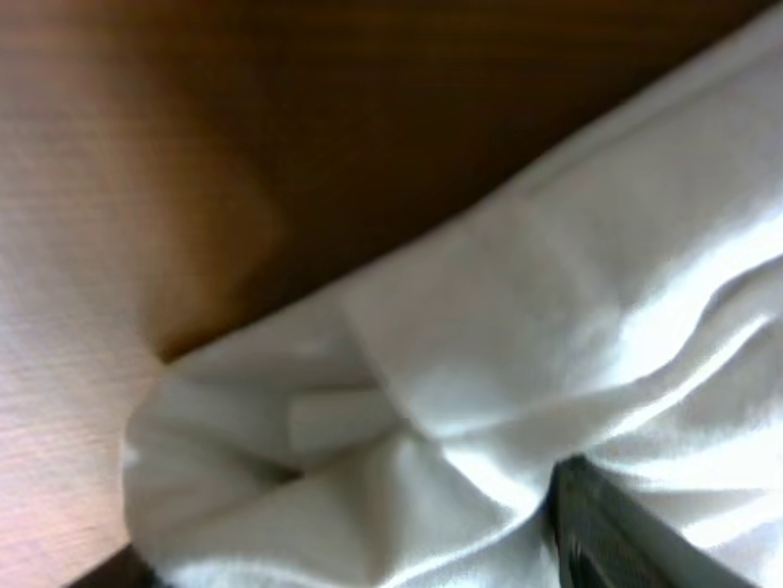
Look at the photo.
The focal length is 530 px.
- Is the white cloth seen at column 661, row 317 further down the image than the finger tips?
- No.
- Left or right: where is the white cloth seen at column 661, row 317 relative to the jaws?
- For the white cloth, it's right.
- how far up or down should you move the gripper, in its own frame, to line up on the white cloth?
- Nudge it 3.5cm up.
